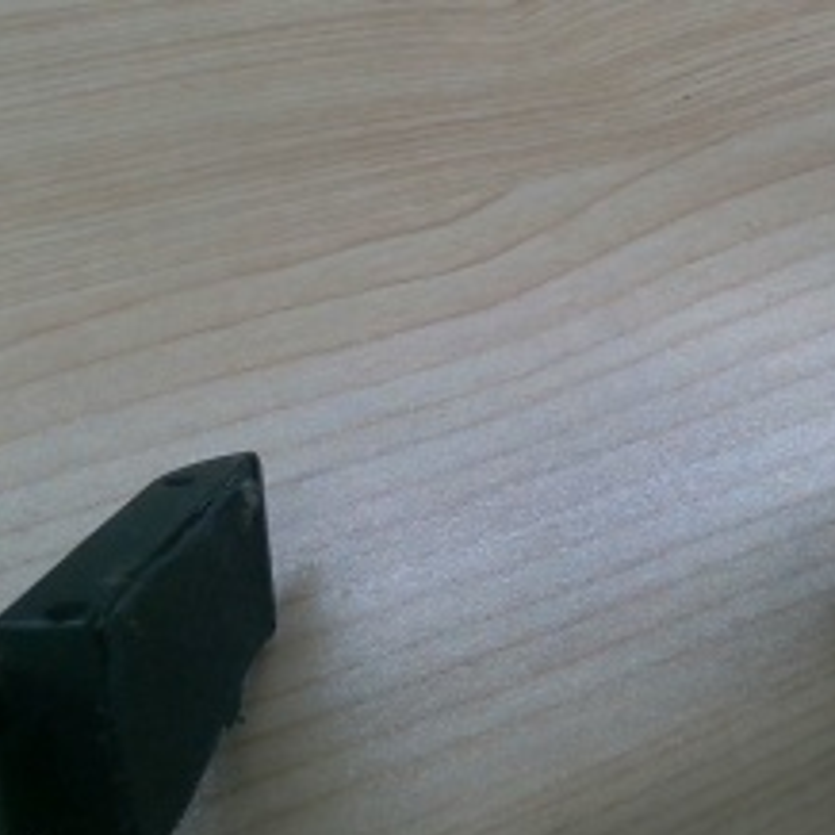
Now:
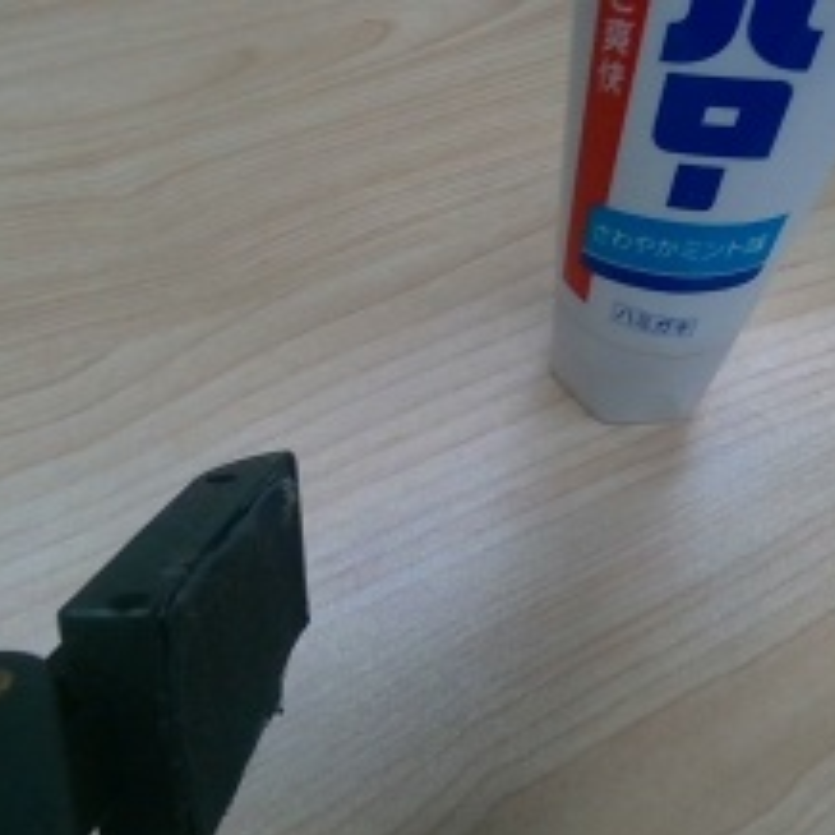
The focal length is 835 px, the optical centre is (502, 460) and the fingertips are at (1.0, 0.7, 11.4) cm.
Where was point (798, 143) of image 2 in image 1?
out of view
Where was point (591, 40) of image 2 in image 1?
out of view
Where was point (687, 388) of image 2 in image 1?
out of view
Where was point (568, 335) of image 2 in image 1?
out of view
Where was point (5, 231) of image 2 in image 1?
[362, 41]
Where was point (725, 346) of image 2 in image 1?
out of view
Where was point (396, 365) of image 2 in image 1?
out of view
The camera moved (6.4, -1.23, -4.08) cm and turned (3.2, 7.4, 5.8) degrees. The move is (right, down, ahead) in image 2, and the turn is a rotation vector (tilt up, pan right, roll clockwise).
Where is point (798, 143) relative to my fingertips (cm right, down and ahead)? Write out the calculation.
In image 1: out of view, so can't triangulate
Depth ≈ 11.9 cm
Right of the camera = (x - centre x) · depth / focal length = (798 - 502) · 11.9 / 835 = 4.2 cm
Down from the camera = (y - centre y) · depth / focal length = (143 - 460) · 11.9 / 835 = -4.5 cm
From the fingertips = (right, down, depth) - fingertips = (4.2, -4.5, 11.9) - (1.0, 0.7, 11.4) = (3.2, -5.2, 0.5) cm
If I closed now, would that point be between the fingertips? no
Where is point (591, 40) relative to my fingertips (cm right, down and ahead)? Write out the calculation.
In image 1: out of view, so can't triangulate
Depth ≈ 11.9 cm
Right of the camera = (x - centre x) · depth / focal length = (591 - 502) · 11.9 / 835 = 1.3 cm
Down from the camera = (y - centre y) · depth / focal length = (40 - 460) · 11.9 / 835 = -6.0 cm
From the fingertips = (right, down, depth) - fingertips = (1.3, -6.0, 11.9) - (1.0, 0.7, 11.4) = (0.3, -6.7, 0.5) cm
If I closed now, would that point be between the fingertips? no
